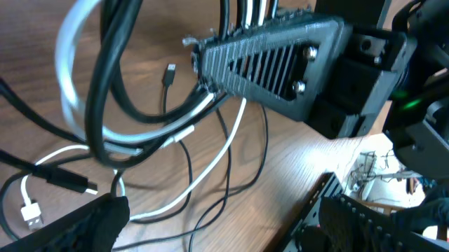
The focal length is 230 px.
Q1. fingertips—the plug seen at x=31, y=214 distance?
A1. 10.7 in.

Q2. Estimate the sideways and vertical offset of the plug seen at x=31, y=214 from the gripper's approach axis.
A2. 8.5 in left, then 5.0 in down.

